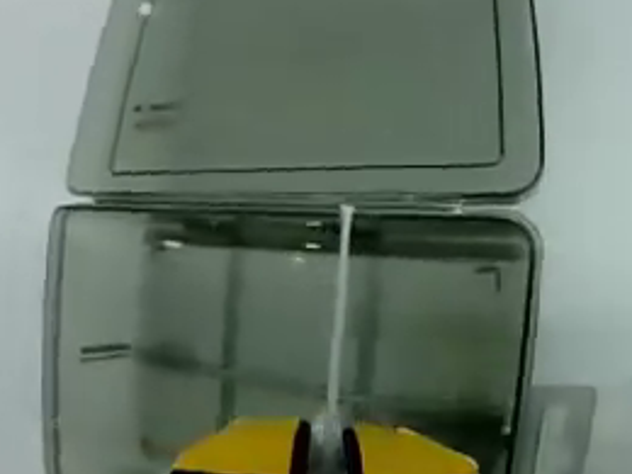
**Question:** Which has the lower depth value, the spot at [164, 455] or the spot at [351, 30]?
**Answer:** spot at [351, 30]

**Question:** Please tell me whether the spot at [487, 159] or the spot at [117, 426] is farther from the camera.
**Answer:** spot at [117, 426]

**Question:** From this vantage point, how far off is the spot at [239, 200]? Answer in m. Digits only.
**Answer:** 0.150

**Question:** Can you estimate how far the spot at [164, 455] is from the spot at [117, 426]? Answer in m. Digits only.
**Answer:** 0.023

